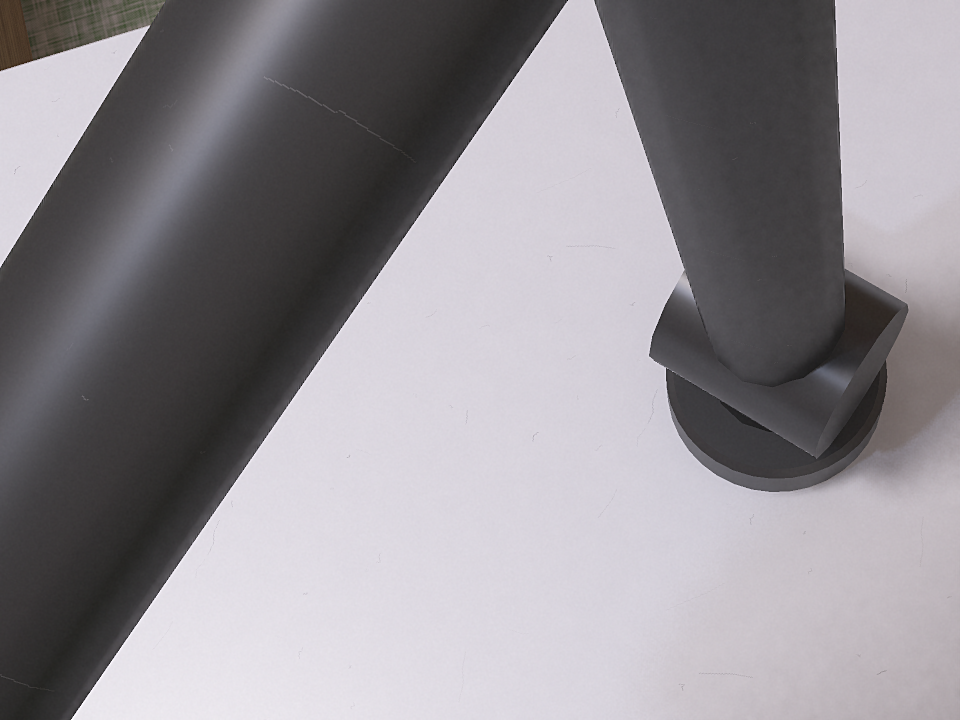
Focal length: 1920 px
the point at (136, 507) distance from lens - 39 cm
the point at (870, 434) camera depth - 99 cm
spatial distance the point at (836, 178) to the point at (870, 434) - 35 cm
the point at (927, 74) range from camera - 108 cm
